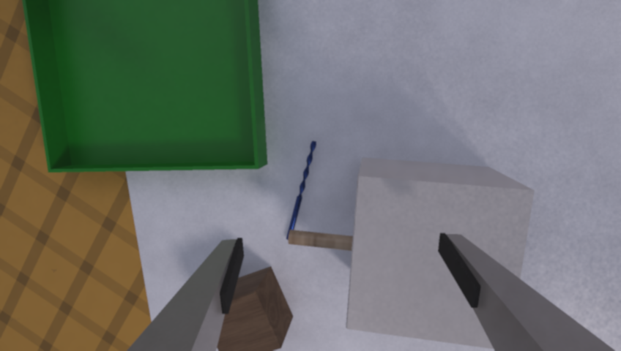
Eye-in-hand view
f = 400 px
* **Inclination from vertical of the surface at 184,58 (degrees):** 90
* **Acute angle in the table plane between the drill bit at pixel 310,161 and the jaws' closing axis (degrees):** 74
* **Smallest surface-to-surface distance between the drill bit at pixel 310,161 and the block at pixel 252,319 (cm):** 2
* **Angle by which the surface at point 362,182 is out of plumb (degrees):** 90
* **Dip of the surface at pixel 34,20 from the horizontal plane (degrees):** 90
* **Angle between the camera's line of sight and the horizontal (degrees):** 77
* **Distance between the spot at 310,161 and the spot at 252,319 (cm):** 8
